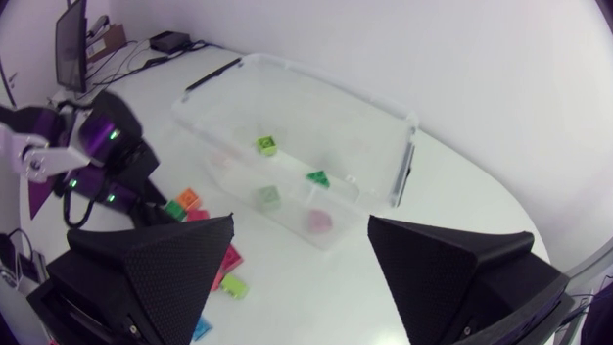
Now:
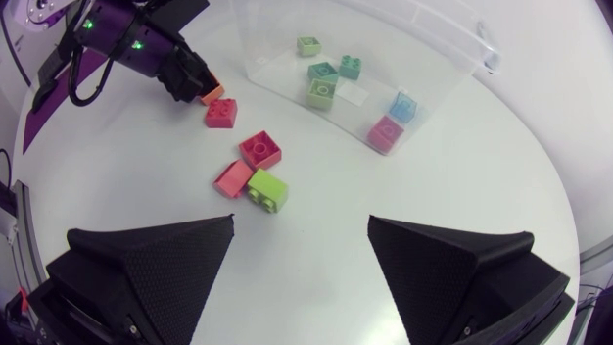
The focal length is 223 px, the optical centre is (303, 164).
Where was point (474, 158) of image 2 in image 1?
hidden
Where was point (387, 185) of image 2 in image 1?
[325, 273]
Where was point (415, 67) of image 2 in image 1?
[323, 213]
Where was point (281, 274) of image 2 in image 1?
[248, 336]
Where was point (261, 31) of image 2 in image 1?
[218, 164]
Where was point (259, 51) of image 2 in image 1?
[219, 173]
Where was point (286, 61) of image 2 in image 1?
[240, 185]
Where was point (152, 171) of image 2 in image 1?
hidden
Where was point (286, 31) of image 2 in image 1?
[234, 171]
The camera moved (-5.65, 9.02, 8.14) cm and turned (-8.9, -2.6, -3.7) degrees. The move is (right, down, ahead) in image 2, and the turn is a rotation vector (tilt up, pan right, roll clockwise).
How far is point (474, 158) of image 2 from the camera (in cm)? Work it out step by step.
Same point in image 1: hidden, so can't triangulate
Depth ≈ 27.2 cm
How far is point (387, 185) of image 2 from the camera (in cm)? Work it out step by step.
Same point in image 1: (325, 273)
Lens distortion: too large to triangulate
Depth ≈ 23.6 cm
